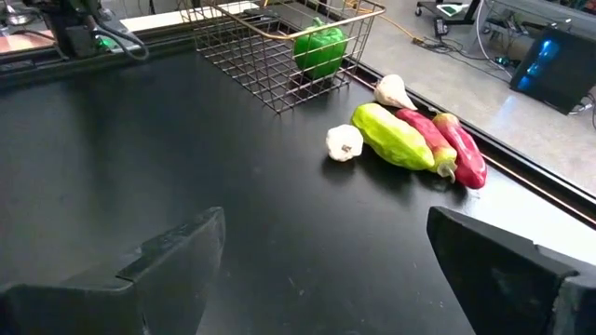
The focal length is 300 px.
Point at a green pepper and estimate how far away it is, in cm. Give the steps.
Position in the image: (326, 41)
Opposite edges: (295, 61), (345, 46)
Apparent size = √((345 − 295)² + (61 − 46)²) = 52 px
True size ≈ 8.3 cm
Depth = focal length × true size ÷ apparent size = 300 × 8.3 ÷ 52 = 47.9 cm
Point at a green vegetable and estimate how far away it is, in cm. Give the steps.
Position in the image: (396, 140)
Opposite edges: (353, 112), (431, 166)
Apparent size = √((431 − 353)² + (166 − 112)²) = 95 px
True size ≈ 12.0 cm
Depth = focal length × true size ÷ apparent size = 300 × 12.0 ÷ 95 = 37.9 cm
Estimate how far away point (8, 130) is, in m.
0.364
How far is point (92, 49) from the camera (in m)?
0.463
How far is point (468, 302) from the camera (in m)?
0.085
